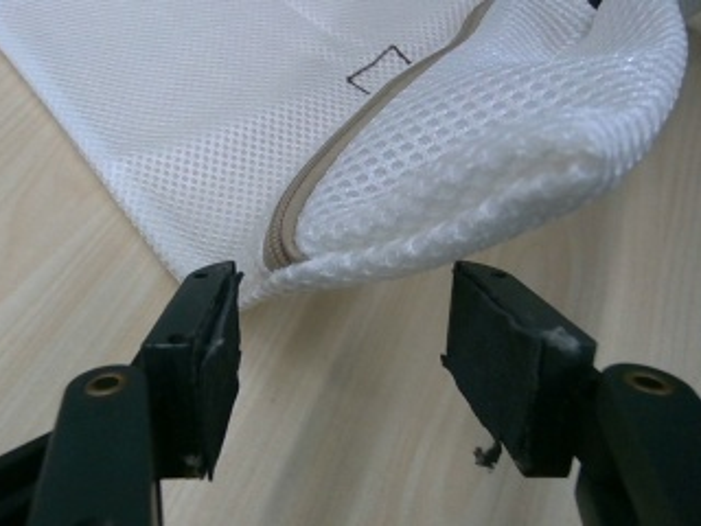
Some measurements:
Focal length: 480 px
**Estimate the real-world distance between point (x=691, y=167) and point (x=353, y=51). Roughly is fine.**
0.17 m

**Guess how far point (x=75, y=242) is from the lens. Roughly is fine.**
0.18 m

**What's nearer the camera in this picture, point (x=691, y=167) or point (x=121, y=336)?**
point (x=121, y=336)

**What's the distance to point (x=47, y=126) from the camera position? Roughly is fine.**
0.22 m

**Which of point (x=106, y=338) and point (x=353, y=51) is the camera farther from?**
point (x=353, y=51)

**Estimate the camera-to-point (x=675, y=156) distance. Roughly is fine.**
0.23 m

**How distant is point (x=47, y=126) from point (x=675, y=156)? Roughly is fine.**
0.29 m

